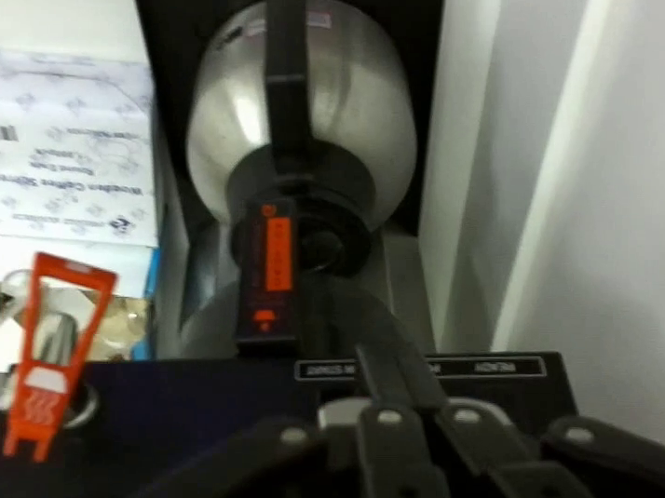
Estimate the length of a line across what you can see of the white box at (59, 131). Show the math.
Actual size ≈ 15.6 cm
Edges: (51, 238), (66, 55)
Size in the image = √((66 - 51)² + (238 - 55)²) = 184 px
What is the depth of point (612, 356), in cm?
37.4
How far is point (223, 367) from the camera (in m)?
0.266
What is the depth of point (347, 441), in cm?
13.1
